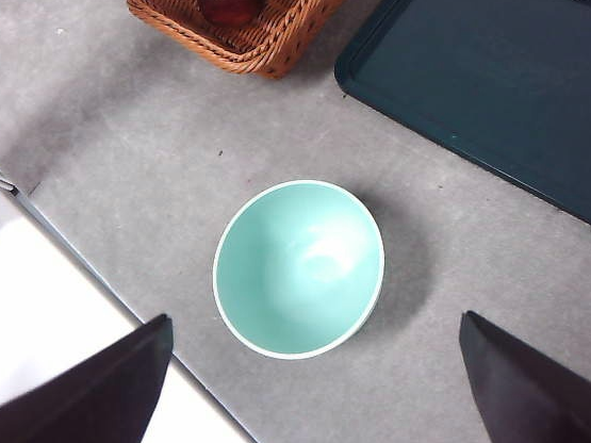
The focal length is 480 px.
distant one of point 383,396, point 104,197: point 104,197
depth to point 281,313 (cm): 34.7
sensor-to-point 13,378 distance (cm): 42.9
